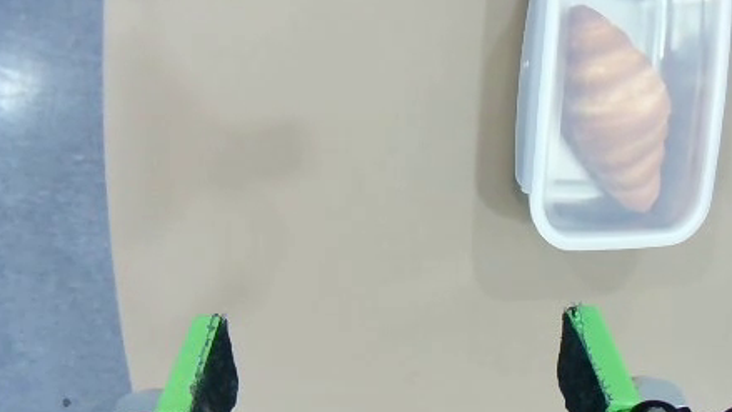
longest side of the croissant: 12.1 cm
